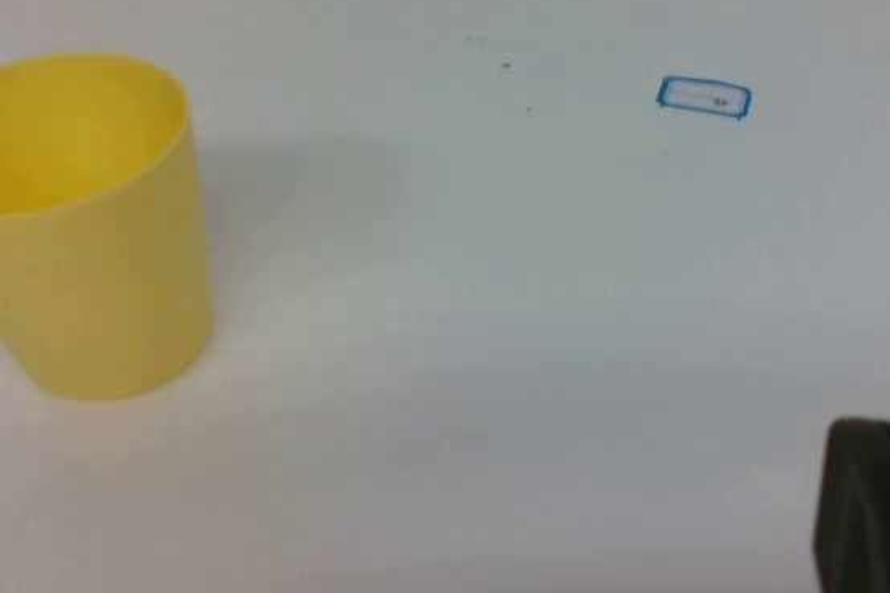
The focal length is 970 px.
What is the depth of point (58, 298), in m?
0.272
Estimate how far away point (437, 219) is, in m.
0.362
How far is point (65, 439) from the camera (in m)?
0.291
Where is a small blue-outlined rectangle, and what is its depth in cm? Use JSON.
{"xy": [704, 95], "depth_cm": 42.1}
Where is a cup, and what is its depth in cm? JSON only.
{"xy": [105, 280], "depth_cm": 27.7}
